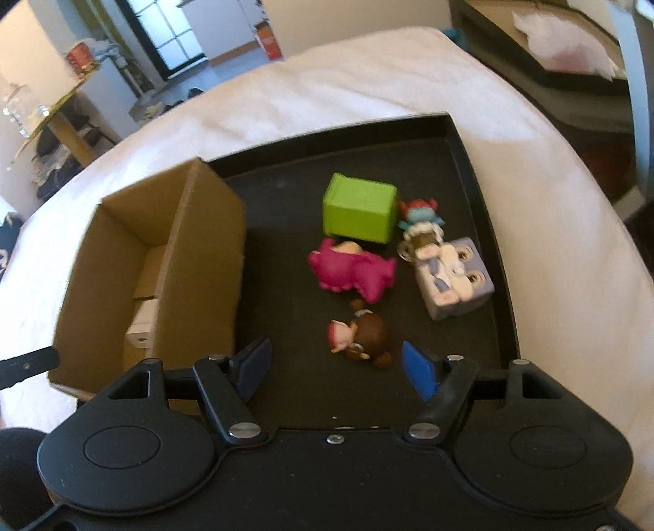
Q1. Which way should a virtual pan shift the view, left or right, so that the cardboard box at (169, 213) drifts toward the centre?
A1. left

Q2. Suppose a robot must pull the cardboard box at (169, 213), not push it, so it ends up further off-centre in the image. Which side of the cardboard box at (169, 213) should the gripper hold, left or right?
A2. left

